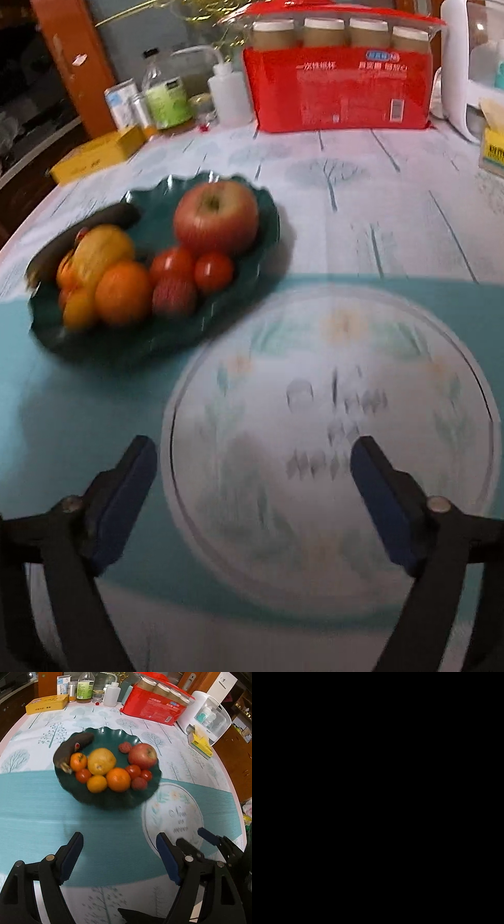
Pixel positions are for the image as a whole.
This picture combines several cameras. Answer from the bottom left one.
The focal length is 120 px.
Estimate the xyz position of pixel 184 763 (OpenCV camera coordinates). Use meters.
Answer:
(0.212, -0.126, 0.381)

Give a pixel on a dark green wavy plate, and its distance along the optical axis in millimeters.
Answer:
(107, 798), 216 millimeters

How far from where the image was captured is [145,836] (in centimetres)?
22.3

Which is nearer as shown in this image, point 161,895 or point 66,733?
point 161,895

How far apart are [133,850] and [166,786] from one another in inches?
7.11

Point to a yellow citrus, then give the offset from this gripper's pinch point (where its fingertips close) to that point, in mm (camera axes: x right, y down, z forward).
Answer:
(101,761), offset (-34, -106, 75)

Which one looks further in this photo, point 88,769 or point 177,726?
point 177,726

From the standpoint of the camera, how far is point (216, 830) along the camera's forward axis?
303mm

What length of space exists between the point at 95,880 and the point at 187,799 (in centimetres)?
29.8

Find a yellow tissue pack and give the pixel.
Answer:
(201,746)

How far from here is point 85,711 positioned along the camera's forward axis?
36.0cm

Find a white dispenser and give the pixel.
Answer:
[206, 716]

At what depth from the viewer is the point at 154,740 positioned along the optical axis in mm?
381

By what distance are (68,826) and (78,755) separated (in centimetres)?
13.4

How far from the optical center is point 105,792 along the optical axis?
0.23m

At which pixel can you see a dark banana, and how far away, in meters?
[72, 748], 0.211 meters

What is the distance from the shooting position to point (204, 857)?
0.416 ft

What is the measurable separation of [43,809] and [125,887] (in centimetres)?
20.9

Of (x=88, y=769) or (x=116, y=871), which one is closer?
(x=116, y=871)

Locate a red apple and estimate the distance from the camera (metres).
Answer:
(142,755), 0.237 metres

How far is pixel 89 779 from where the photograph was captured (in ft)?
0.68

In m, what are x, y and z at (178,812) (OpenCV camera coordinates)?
(0.131, 0.036, 0.274)

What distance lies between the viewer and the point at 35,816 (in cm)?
17.2
